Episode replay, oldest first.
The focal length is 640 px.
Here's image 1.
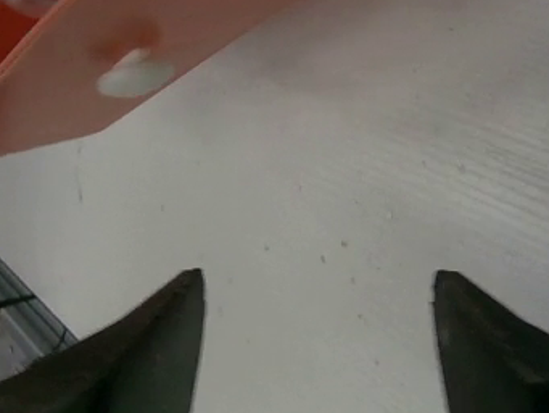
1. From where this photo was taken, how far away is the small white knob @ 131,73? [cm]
17.1
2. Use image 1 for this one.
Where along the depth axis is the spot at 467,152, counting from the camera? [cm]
21.7
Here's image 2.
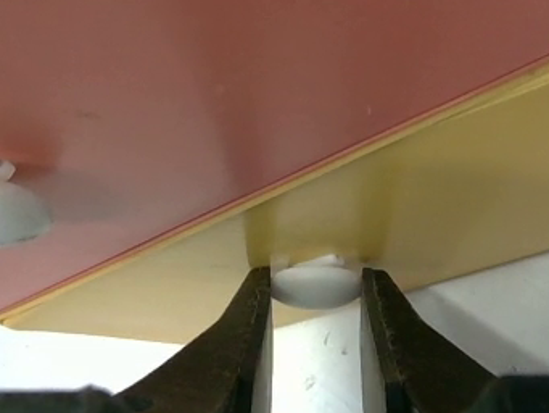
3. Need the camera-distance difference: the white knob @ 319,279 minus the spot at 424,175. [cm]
3.4
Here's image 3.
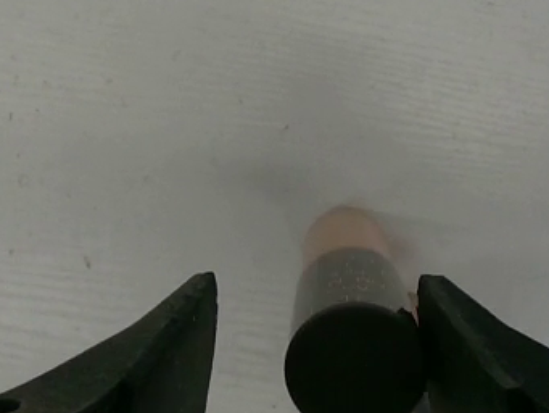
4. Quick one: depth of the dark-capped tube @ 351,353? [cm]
12.9
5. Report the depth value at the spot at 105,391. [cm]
8.4
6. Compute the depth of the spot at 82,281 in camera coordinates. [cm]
25.3
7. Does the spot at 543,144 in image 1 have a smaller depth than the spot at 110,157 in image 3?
Yes.
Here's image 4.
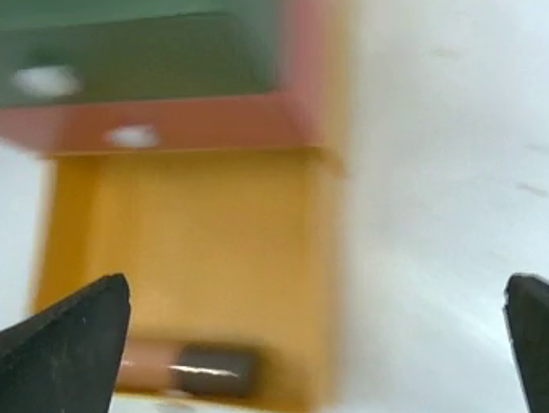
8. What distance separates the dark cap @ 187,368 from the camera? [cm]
40.0
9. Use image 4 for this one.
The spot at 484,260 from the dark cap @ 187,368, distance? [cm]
19.4
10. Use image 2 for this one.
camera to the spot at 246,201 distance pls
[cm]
11.1
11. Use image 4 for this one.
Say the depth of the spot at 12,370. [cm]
9.7
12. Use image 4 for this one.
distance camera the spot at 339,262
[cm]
40.2
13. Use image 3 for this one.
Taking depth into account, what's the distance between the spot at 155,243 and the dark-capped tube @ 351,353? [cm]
13.5
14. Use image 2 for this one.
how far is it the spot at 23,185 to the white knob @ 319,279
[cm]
6.5
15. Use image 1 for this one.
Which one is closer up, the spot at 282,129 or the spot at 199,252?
spot at 282,129
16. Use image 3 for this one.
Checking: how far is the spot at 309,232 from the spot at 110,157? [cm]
8.1
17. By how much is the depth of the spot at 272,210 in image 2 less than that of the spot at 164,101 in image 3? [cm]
12.2
